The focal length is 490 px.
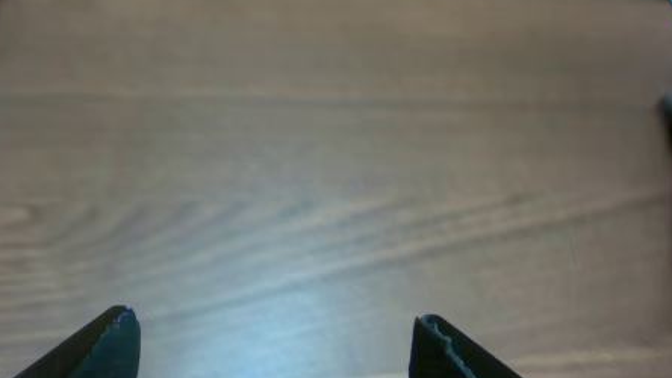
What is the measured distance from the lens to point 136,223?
306 millimetres

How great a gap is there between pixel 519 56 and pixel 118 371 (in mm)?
500

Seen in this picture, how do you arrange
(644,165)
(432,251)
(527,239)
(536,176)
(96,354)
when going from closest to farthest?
(96,354)
(432,251)
(527,239)
(536,176)
(644,165)

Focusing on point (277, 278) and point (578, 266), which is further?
point (578, 266)

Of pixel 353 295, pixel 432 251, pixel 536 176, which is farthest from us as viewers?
pixel 536 176

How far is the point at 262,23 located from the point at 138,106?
0.138 metres

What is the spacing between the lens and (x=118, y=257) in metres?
0.292

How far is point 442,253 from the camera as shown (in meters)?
0.369

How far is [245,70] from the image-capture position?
389mm

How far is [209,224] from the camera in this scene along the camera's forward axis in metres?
0.321

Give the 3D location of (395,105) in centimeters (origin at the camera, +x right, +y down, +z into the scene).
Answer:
(4.9, -7.1, 42.1)

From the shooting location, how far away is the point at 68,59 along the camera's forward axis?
34.1cm

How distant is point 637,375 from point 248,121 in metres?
0.329

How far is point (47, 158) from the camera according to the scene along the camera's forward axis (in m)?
0.304

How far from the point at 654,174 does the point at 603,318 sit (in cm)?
17.0

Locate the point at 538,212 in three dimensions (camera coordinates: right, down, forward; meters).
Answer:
(0.160, 0.018, 0.416)

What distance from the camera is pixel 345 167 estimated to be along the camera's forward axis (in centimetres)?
37.7

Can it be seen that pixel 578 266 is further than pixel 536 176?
No

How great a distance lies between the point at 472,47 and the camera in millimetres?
487

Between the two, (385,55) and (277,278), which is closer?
(277,278)

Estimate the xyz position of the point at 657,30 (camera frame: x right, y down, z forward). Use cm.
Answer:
(36.9, -18.4, 59.9)

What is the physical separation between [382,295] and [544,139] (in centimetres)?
22.5

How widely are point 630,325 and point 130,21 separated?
0.448 meters
